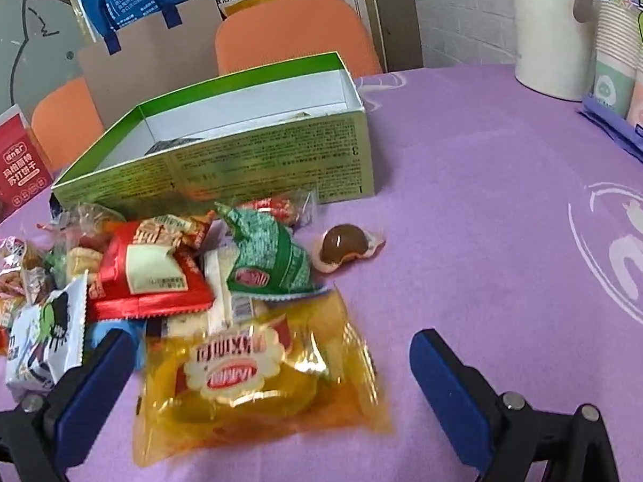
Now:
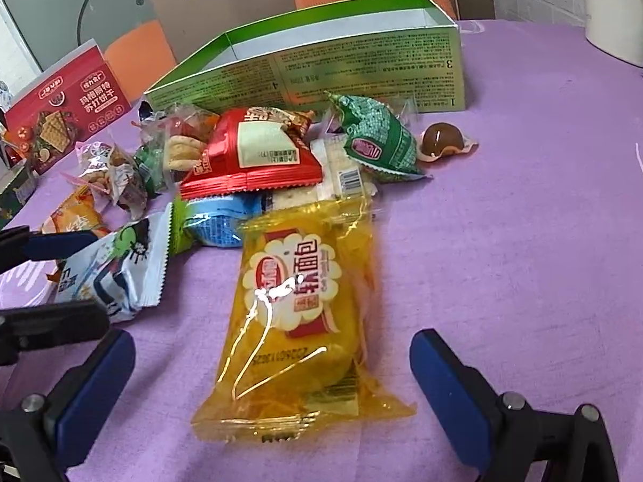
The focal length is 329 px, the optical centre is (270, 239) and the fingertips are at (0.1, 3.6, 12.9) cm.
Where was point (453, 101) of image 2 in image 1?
[361, 188]
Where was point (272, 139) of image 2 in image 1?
[158, 266]
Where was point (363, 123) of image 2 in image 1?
[250, 245]
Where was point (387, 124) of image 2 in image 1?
[275, 246]
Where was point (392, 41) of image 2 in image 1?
[291, 133]
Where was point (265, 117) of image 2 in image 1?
[154, 237]
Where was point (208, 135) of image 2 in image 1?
[104, 251]
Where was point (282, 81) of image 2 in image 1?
[180, 180]
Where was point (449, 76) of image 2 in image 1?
[355, 163]
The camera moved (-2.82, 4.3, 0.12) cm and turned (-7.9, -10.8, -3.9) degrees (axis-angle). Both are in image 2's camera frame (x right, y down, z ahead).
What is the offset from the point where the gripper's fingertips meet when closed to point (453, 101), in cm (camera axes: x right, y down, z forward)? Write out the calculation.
In image 1: (361, 188)
Lens distortion: too large to triangulate
Estimated depth ~ 20.3 cm
Right of the camera ~ 13.7 cm
Down from the camera ~ -10.3 cm
From the fingertips = (right, down, depth) - fingertips = (13.7, -10.3, 20.3) - (0.1, 3.6, 12.9) = (13.6, -13.9, 7.4) cm
Between the fingers? no
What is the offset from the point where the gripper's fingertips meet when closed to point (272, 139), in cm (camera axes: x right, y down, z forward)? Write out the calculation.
In image 1: (158, 266)
Lens distortion: small
With the camera's turn undone = (158, 266) rotated by (7.9, 10.8, 3.9) degrees = (224, 215)
Parallax in y = 215 - 139 = 76 px
Pixels from centre = 215 - 239 = -24 px
Depth = (focal length * move down - pixels from centre * move ahead) / parallax = (329 * 4.3 - (-24) * 0.12) / 76 = (1414.7 - (-2.88)) / 76 = 1417.58 / 76 = 18.7 cm
Right of the camera = (x - centre x) * depth / focal length = (272 - 270) * 18.7 / 329 = 0.1 cm
Down from the camera = (y - centre y) * depth / focal length = (139 - 239) * 18.7 / 329 = -5.7 cm
From the fingertips = (right, down, depth) - fingertips = (0.1, -5.7, 18.7) - (0.1, 3.6, 12.9) = (0.0, -9.3, 5.8) cm
Between the fingers? no
